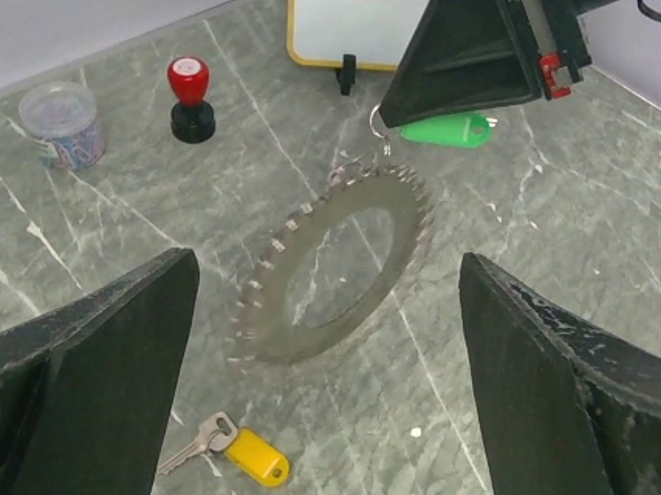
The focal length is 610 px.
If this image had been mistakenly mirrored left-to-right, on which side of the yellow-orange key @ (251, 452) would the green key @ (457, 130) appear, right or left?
left
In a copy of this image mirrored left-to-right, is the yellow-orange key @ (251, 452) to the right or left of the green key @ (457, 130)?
right
